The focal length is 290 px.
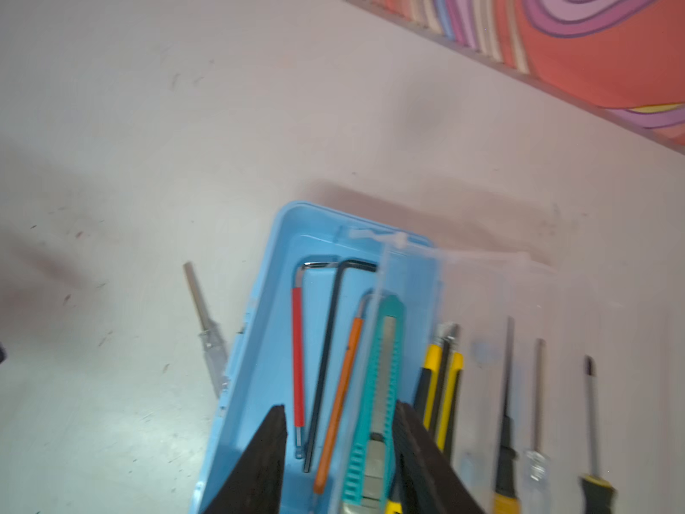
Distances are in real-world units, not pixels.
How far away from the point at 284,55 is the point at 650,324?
1.807ft

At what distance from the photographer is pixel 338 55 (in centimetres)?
38.2

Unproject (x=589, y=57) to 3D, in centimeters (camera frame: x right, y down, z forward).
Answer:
(32.7, -24.7, 38.6)

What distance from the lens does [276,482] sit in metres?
0.077

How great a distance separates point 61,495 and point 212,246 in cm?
25.2

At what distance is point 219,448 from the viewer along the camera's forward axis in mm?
231

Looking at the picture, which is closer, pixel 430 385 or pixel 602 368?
pixel 430 385

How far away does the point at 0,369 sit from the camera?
271 mm

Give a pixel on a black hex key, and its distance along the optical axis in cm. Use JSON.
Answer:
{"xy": [326, 356], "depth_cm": 30.0}

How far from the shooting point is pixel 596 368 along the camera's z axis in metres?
0.335

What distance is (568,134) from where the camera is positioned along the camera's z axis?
15.57 inches

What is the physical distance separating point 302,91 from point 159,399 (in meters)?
0.364

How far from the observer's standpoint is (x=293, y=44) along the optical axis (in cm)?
37.8

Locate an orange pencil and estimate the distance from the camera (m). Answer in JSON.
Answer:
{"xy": [343, 391], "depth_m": 0.293}

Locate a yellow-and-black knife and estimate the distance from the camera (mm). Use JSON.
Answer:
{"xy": [443, 382], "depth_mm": 225}

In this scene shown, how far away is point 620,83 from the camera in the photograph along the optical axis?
1.303 feet

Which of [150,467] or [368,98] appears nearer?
[150,467]

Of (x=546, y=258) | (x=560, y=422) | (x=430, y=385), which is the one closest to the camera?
(x=430, y=385)

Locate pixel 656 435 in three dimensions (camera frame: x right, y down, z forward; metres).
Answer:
(0.349, 0.185, 0.327)

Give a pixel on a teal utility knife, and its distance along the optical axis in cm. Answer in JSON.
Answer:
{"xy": [385, 364], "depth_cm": 22.6}

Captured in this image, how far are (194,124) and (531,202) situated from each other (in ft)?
1.403

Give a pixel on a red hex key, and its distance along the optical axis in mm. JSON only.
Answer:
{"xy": [297, 356], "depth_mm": 296}
